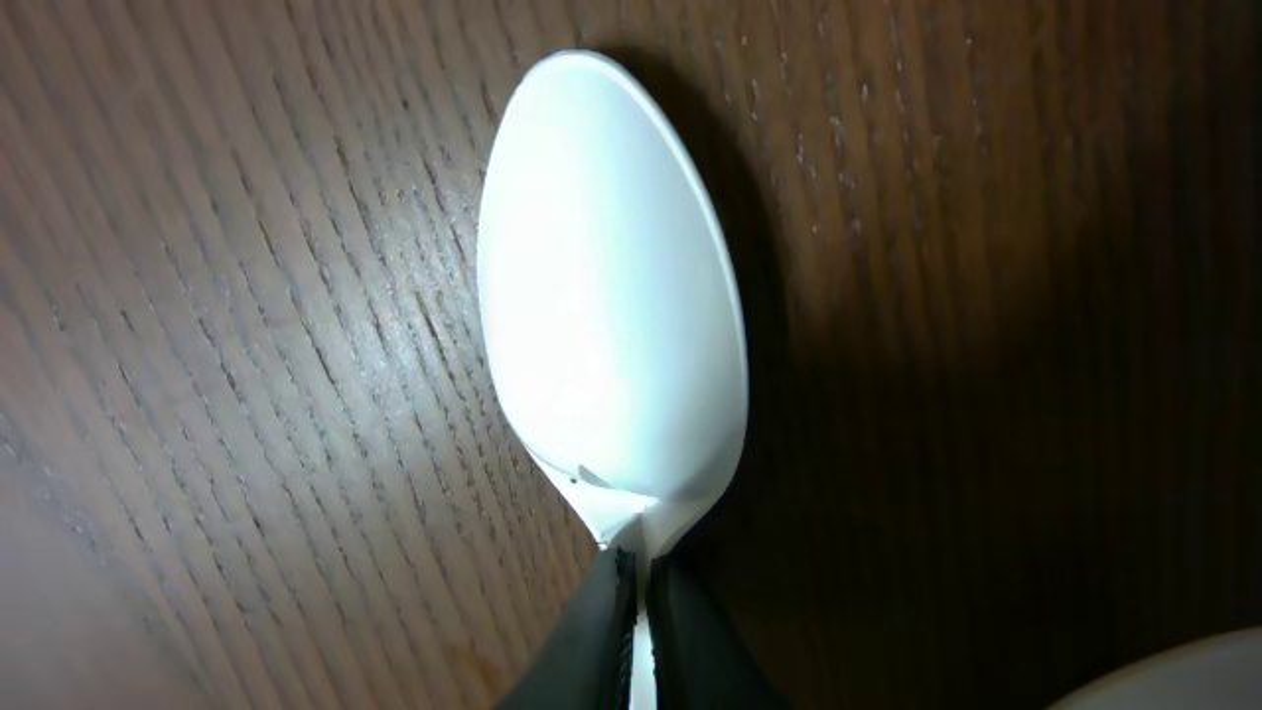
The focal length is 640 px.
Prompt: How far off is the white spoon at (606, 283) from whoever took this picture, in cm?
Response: I'd estimate 7.7 cm.

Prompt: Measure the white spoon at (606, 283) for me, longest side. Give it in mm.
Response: I'd guess 65 mm.

